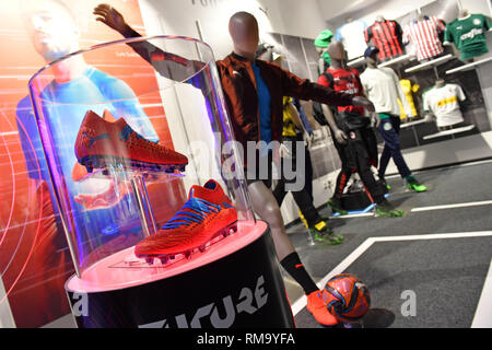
Q: Judging by the image, how wide do you think the red jacket at (246, 88) is? Reply in plain English.
A: That'd be about 0.45 meters.
Q: Judging by the image, how wide do you think the glass display case is? Reply in plain English.
A: That'd be about 0.54 meters.
Q: Judging by the image, how wide do you think the soccer ball is? Reply in plain English.
A: That'd be about 0.22 meters.
